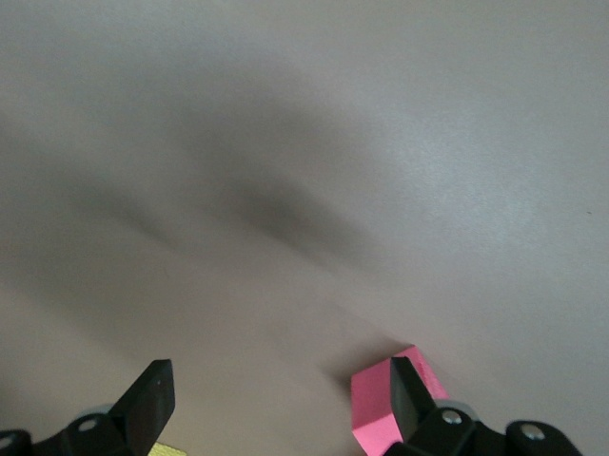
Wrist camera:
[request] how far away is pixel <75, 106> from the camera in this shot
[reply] 27.3 cm
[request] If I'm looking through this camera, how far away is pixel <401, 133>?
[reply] 25.2 cm
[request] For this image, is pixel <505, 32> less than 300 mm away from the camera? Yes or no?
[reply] yes
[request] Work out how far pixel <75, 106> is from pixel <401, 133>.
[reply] 24.0 cm
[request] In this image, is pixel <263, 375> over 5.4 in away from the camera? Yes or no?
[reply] yes
